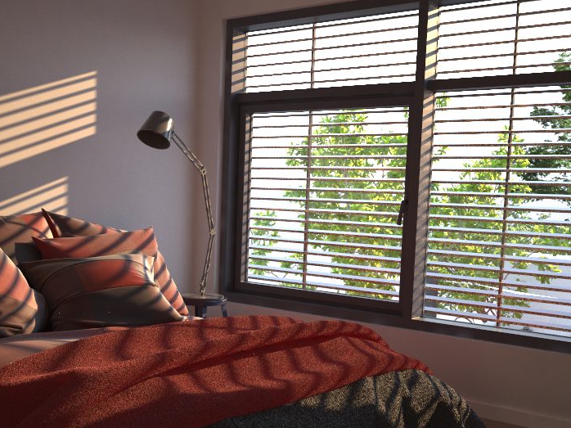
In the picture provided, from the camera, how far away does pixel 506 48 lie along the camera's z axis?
4.00m

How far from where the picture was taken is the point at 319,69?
4.77 metres

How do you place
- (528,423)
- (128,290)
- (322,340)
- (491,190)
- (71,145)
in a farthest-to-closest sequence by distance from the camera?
(71,145), (491,190), (528,423), (128,290), (322,340)

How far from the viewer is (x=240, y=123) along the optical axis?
16.8ft

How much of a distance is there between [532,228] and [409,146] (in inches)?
34.5

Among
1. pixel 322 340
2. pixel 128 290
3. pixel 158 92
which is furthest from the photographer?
pixel 158 92

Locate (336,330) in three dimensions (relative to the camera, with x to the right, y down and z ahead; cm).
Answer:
(22, 50, 306)

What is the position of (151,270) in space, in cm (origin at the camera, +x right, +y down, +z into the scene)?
(-70, 30, 381)

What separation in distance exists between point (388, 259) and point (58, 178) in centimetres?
202

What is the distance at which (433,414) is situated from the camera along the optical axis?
3010 mm

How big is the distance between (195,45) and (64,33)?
3.48 feet

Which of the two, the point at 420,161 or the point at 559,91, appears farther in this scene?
the point at 420,161

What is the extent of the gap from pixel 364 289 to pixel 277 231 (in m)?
0.78

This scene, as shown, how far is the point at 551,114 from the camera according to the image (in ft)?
12.6

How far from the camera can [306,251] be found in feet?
15.8

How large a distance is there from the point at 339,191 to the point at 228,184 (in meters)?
0.86

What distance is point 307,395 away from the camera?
8.28ft

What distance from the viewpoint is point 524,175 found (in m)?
3.93

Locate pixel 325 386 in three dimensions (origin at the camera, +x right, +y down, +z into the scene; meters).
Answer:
(0.15, 0.63, 2.61)

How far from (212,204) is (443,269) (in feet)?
5.71

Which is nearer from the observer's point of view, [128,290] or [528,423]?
[128,290]

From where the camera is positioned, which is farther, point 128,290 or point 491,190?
point 491,190

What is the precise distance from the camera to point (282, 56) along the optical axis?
16.2 ft
